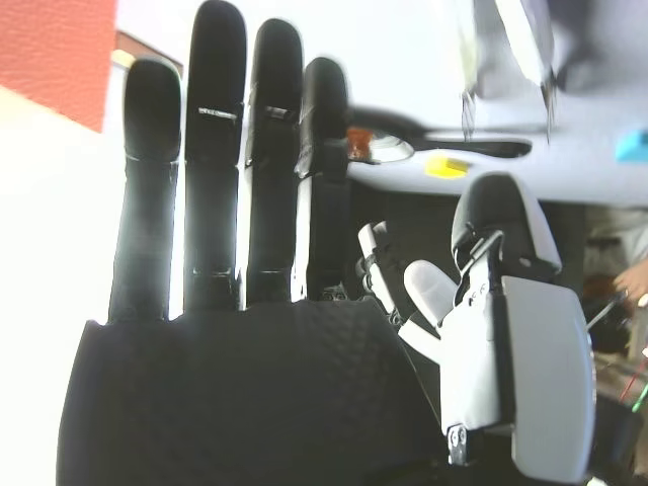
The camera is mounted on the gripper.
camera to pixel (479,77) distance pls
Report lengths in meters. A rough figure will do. 0.25m
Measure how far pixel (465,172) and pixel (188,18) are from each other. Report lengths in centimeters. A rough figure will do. 46cm
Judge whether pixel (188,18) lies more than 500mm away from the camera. No
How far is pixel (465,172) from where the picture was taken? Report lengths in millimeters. 538mm
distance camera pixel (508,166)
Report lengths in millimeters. 471mm
